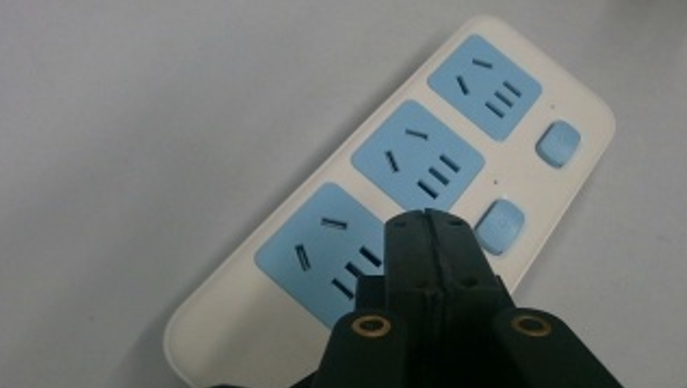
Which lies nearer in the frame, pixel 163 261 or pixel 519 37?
pixel 163 261

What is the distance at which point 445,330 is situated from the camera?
0.08 m

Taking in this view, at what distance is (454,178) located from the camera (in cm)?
15.2

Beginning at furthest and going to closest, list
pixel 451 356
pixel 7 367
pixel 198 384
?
pixel 7 367, pixel 198 384, pixel 451 356

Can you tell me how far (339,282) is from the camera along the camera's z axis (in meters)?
0.14

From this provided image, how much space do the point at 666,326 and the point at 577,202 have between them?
60mm

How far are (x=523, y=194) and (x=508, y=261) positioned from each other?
0.03m

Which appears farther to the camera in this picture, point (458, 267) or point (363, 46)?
point (363, 46)

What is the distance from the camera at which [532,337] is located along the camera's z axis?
66 mm

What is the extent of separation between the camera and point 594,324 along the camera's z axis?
17.1 cm

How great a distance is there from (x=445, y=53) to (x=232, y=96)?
0.08 metres

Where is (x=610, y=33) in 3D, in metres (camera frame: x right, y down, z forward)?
(0.134, -0.081, 0.231)

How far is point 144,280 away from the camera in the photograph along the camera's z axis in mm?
157

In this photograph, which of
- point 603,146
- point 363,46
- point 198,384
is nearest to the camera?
point 198,384

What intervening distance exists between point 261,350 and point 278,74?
4.41 inches

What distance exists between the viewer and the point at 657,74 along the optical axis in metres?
0.23

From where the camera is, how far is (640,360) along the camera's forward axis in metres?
0.17

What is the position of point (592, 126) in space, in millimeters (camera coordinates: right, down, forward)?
(93, -25, 169)

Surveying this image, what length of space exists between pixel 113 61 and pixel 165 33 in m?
0.02

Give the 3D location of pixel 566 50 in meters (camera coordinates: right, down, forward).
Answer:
(0.108, -0.069, 0.222)

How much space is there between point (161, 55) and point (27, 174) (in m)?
0.06

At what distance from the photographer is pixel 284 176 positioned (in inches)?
6.97

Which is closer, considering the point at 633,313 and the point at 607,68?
the point at 633,313
